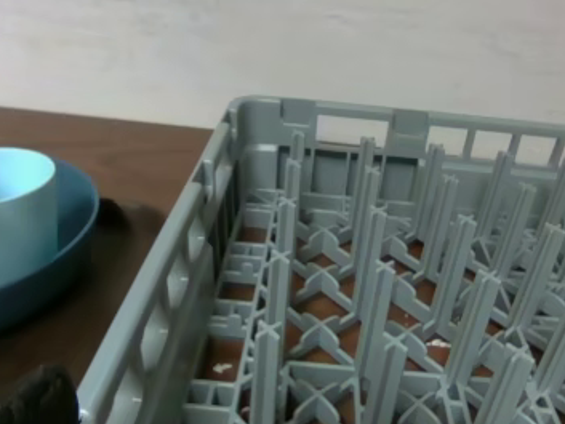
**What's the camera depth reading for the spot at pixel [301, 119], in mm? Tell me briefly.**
The depth of the spot at pixel [301, 119] is 433 millimeters.

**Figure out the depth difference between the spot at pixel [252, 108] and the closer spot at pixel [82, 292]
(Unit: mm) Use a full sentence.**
The extra depth of the spot at pixel [252, 108] over the spot at pixel [82, 292] is 60 millimeters.

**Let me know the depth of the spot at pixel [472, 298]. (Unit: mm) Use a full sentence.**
Looking through the camera, the spot at pixel [472, 298] is about 275 millimeters away.

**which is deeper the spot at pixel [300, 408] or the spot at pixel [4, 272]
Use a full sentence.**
Looking at the spot at pixel [300, 408] and the spot at pixel [4, 272], the one further back is the spot at pixel [4, 272].

